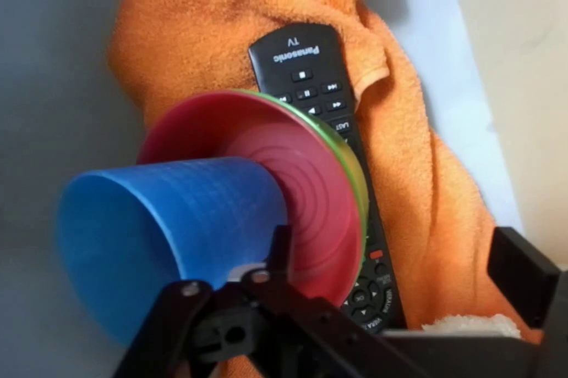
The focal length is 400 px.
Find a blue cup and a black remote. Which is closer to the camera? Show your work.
Blue cup: pixel (169, 221), depth ≈ 13.2 cm
Black remote: pixel (296, 55), depth ≈ 22.1 cm
Compare the depths: 13.2 < 22.1
Closer: blue cup
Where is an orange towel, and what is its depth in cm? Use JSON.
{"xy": [183, 39], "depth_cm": 21.7}
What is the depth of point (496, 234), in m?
0.157
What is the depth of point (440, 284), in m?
0.274
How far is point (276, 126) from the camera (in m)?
0.193
